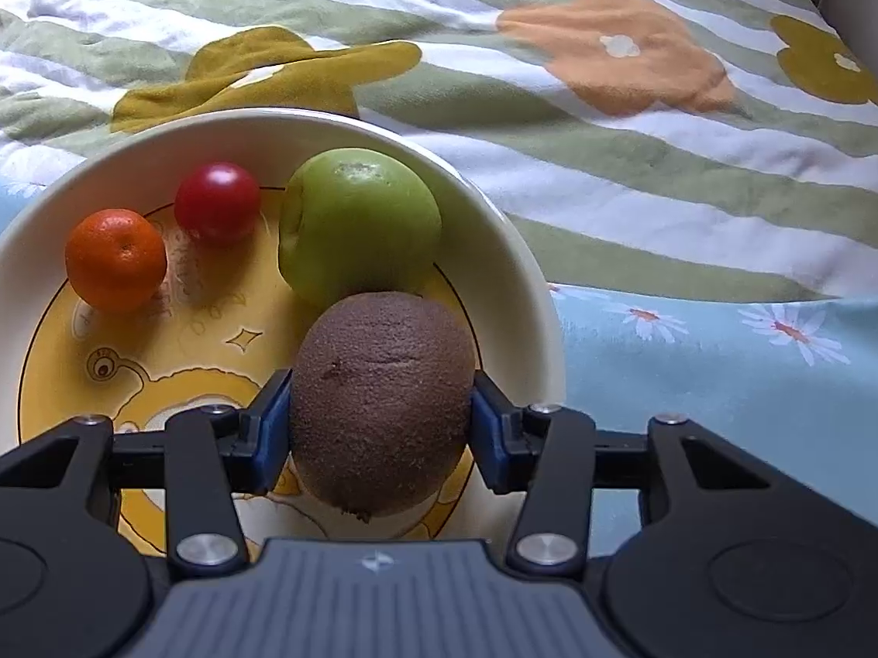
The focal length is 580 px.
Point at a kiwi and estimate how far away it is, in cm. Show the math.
Location: (383, 375)
Opposite edges: (291, 393), (468, 416)
Apparent span = √((468 − 291)² + (416 − 393)²) = 178 px
Physical span ≈ 3.8 cm
Depth = focal length × physical span ÷ apparent span = 580 × 3.8 ÷ 178 = 12.4 cm
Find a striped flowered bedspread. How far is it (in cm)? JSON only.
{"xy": [667, 117], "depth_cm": 53.3}
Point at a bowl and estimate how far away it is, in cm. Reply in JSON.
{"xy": [29, 358], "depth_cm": 18.1}
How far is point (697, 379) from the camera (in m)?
0.19
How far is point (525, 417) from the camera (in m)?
0.10
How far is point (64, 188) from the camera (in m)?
0.20
